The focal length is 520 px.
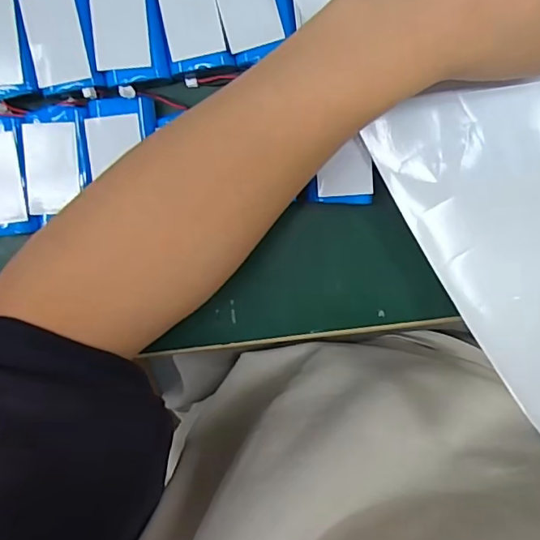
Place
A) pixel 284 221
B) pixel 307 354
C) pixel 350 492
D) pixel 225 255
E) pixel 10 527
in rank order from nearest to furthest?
1. pixel 10 527
2. pixel 225 255
3. pixel 350 492
4. pixel 284 221
5. pixel 307 354

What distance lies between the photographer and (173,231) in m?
0.23

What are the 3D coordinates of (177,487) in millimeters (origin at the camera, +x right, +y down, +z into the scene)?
(-52, 126, 313)

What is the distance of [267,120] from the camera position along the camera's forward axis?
0.716 ft

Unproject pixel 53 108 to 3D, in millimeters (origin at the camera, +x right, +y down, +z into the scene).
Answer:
(-121, -92, 294)

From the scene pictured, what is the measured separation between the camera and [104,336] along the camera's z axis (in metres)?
0.26

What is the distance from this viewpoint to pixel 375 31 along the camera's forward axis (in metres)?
0.21

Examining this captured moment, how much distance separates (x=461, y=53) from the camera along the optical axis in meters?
0.21

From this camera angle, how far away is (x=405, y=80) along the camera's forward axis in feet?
0.71

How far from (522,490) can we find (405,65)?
25.2 cm

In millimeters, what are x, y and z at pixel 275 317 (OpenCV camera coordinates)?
(4, 28, 318)

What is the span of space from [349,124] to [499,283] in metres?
0.13

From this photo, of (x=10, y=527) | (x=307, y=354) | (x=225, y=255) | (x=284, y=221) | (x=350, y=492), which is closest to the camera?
(x=10, y=527)

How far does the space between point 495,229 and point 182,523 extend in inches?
9.26

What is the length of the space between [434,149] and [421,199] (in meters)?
0.03

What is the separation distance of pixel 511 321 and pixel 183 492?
0.21 m

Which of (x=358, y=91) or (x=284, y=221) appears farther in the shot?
(x=284, y=221)

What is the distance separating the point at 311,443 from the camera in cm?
30.6

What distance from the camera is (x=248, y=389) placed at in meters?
0.40

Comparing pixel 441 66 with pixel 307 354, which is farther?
pixel 307 354

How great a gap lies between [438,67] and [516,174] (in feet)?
0.29

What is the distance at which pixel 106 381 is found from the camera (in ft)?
0.85

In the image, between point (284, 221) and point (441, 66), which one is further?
point (284, 221)
